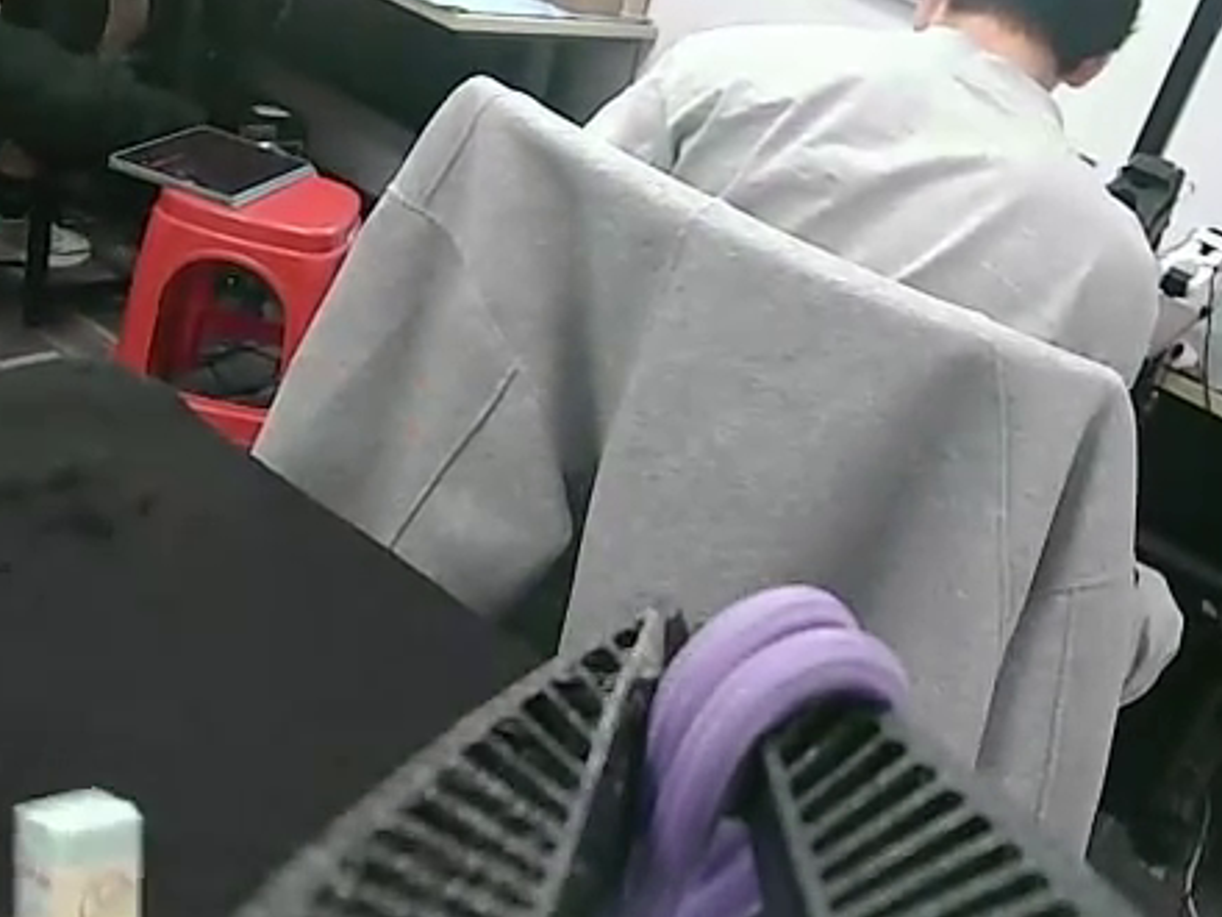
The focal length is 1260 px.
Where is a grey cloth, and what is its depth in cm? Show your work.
Location: (565, 351)
Endpoints: (339, 278), (1135, 648)
Size in pixels = √((1135 − 339)² + (648 − 278)²) = 878 px
Real size ≈ 59.0 cm
Depth = focal length × real size ÷ size in pixels = 1260 × 59.0 ÷ 878 = 84.7 cm
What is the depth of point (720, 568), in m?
0.83
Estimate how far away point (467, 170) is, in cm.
83.2
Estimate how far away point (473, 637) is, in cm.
68.4
